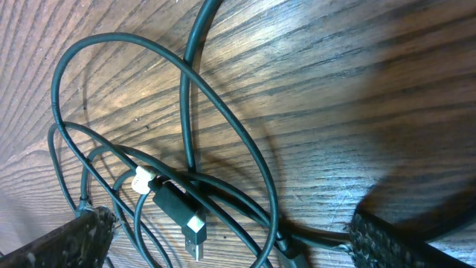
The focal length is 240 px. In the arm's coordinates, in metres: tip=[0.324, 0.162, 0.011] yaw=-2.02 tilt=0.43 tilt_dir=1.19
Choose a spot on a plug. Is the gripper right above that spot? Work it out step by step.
Plug: at (177, 204)
Spot straight below the gripper: (255, 188)
Error right in the picture ≈ -0.034 m
Error up in the picture ≈ -0.008 m
Picture right, in the arm's axes = (cos(yaw), sin(yaw)) = (cos(-2.02), sin(-2.02)) = (-0.434, -0.901)
Picture up, in the arm's axes = (-sin(yaw), cos(yaw)) = (0.901, -0.434)
Move = error right × picture right + error up × picture up = -0.034 × (-0.434, -0.901) + (-0.008) × (0.901, -0.434) = (0.008, 0.034) m
Target = tip + move = (0.324, 0.162) + (0.008, 0.034) = (0.332, 0.196) m
Distance to move = √(0.008² + 0.034²) = 0.035 m
Lined up (within 0.02 m)? 0.035 ≥ 0.02, so no
